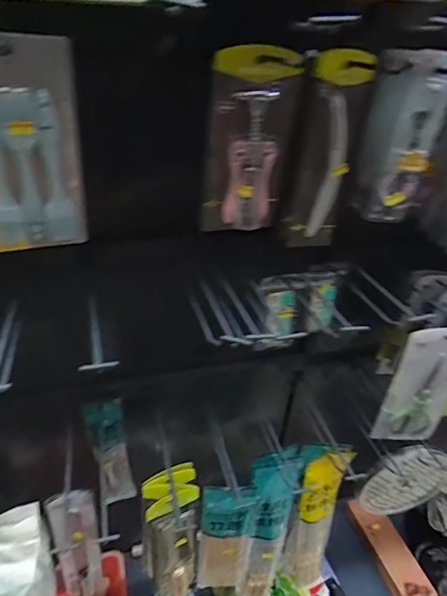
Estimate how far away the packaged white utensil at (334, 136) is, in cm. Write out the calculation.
Opposite edges: (349, 48), (307, 246)
Real size ~ 27.0 cm
Size in pixels = sqrt((349 - 307)**2 + (246 - 48)**2) = 202 px
Focal length ~ 420 px
Depth = focal length * real size / size in pixels = 420 * 27.0 / 202 = 56.1 cm
